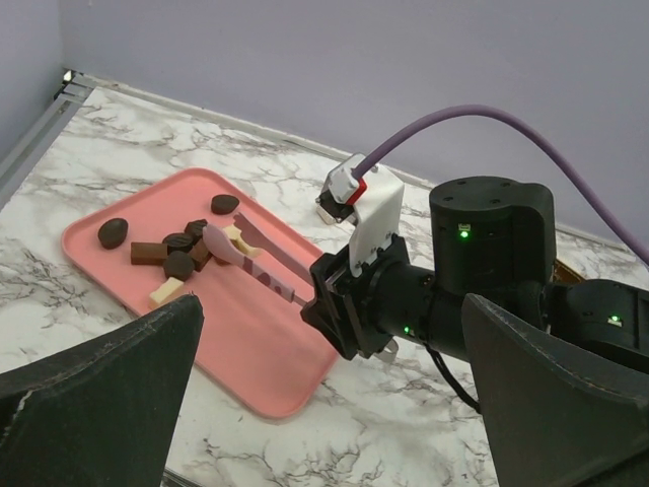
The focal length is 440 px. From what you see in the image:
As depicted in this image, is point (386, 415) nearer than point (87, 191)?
Yes

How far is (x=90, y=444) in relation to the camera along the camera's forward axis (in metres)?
0.09

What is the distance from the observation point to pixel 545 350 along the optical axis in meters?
0.09

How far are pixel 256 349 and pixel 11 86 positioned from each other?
439 millimetres

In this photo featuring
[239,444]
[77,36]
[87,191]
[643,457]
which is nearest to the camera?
[643,457]

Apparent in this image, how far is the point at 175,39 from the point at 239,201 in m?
0.27

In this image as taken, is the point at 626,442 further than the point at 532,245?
No

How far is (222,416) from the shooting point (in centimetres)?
40.6

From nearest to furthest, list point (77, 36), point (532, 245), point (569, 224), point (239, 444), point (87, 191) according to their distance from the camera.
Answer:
point (532, 245) < point (239, 444) < point (87, 191) < point (77, 36) < point (569, 224)

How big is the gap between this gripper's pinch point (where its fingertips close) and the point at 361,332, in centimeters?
20.5

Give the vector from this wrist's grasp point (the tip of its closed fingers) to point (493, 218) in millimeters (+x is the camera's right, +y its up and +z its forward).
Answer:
(91, 34, 89)

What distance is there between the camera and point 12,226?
46.5cm

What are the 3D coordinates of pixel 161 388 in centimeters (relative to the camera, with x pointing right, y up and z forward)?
(-4.3, -3.9, 11.9)

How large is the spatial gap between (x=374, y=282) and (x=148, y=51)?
1.808ft

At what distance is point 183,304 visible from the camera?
0.14m

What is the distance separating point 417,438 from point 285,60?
556 mm

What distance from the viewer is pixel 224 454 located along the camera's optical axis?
0.39 meters

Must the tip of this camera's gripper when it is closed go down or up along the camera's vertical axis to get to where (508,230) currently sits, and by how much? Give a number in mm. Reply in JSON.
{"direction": "up", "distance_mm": 28}

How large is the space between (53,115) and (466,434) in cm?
66.7

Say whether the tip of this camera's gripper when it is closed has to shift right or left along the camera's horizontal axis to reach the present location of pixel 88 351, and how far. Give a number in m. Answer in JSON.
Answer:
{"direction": "left", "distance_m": 0.053}

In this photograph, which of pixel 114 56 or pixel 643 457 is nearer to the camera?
pixel 643 457

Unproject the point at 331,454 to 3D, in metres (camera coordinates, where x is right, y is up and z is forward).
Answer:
(0.007, -0.201, 0.415)

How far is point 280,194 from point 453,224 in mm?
422

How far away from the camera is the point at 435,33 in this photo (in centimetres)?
64.2

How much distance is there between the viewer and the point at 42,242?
46.3 centimetres

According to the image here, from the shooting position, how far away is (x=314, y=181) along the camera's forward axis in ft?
2.29

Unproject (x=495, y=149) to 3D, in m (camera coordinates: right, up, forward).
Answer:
(0.314, 0.172, 0.787)
